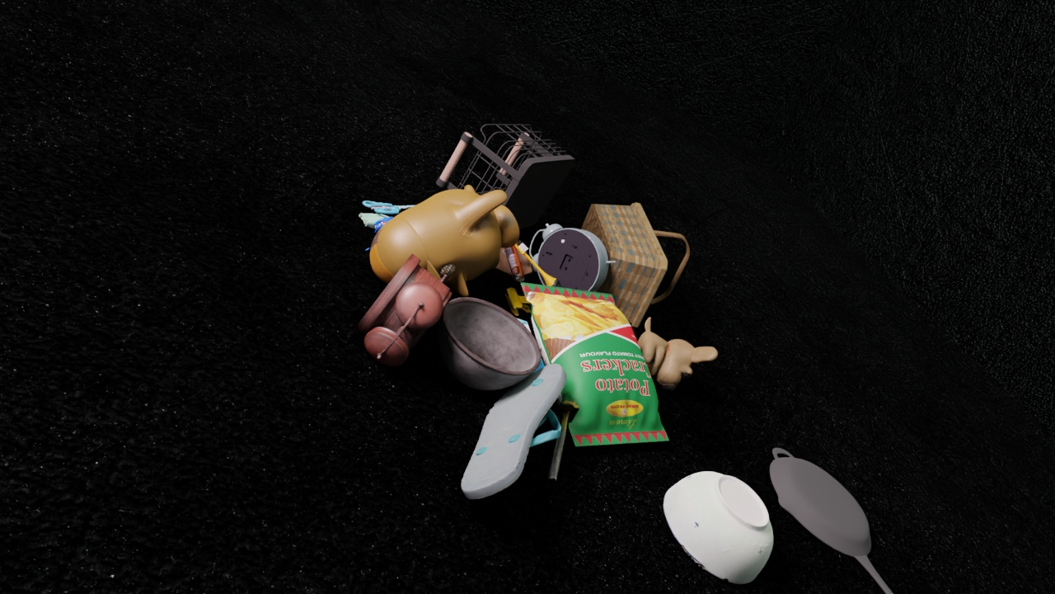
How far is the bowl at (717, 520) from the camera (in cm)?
99.2
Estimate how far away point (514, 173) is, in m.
1.348
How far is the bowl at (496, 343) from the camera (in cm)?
100.2
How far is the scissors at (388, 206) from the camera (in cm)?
125.5
